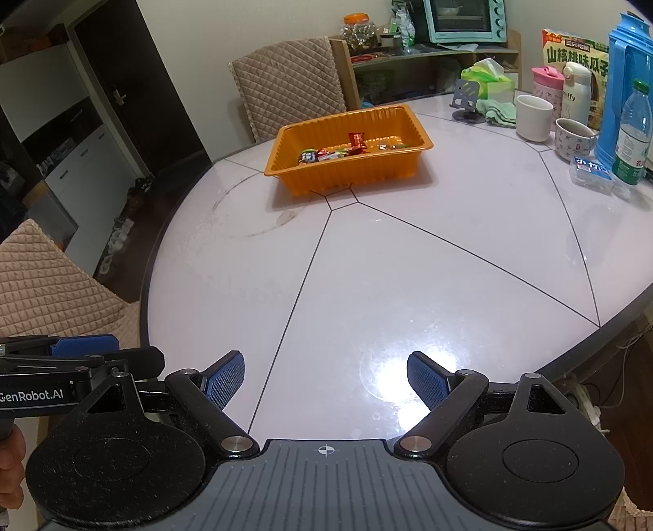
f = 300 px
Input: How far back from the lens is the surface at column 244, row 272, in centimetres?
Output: 44 centimetres
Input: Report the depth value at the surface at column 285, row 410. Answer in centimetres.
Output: 30 centimetres
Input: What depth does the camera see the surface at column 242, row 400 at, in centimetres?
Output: 31 centimetres
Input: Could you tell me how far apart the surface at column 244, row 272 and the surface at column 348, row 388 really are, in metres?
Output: 0.23 metres
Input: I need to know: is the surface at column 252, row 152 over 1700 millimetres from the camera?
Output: no
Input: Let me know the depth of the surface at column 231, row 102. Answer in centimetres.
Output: 129 centimetres
